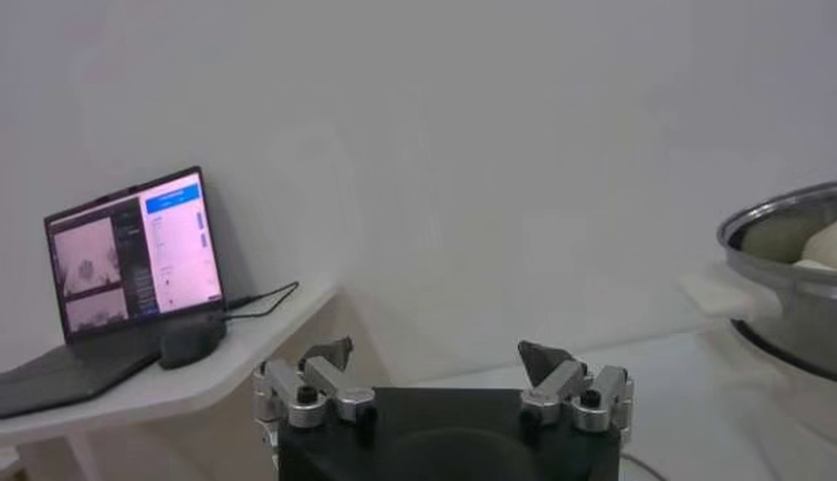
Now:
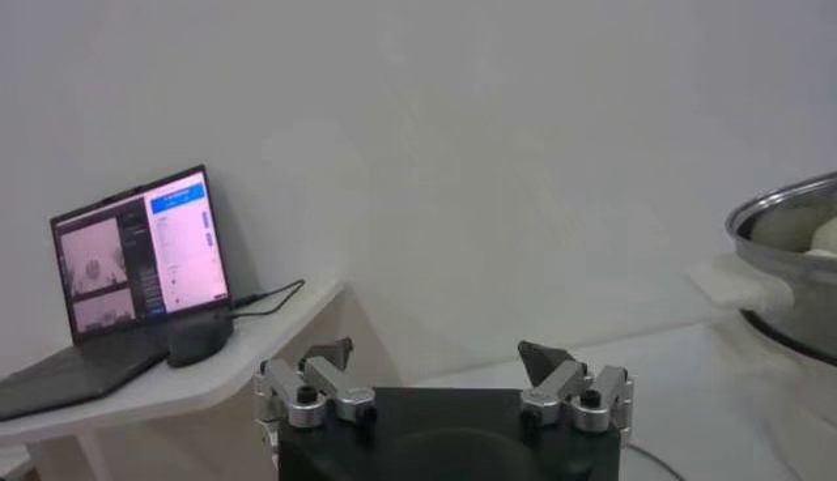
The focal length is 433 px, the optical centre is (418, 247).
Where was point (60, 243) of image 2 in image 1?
[54, 242]
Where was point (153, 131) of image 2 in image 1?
[149, 131]
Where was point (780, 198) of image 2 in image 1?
[771, 207]
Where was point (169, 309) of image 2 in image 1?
[162, 309]
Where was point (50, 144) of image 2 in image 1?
[45, 142]
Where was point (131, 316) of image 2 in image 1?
[124, 317]
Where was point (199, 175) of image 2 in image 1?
[194, 176]
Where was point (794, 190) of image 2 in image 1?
[786, 200]
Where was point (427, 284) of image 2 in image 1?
[421, 288]
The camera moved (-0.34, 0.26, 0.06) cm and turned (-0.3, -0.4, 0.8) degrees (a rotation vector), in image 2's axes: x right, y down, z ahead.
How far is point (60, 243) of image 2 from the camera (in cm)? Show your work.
In image 1: (54, 242)
Lens distortion: small
Corrected for the turn = (54, 242) rotated by (0.3, 0.4, -0.8) degrees = (59, 245)
Shift in y = 245 − 243 = 2 px, too small to triangulate
Estimated depth ≈ 80.9 cm
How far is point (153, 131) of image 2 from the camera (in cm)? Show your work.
In image 1: (149, 131)
Lens distortion: small
Corrected for the turn = (149, 131) rotated by (0.3, 0.4, -0.8) degrees = (151, 133)
Shift in x = 151 − 153 = -2 px, too small to triangulate
Estimated depth ≈ 74.5 cm
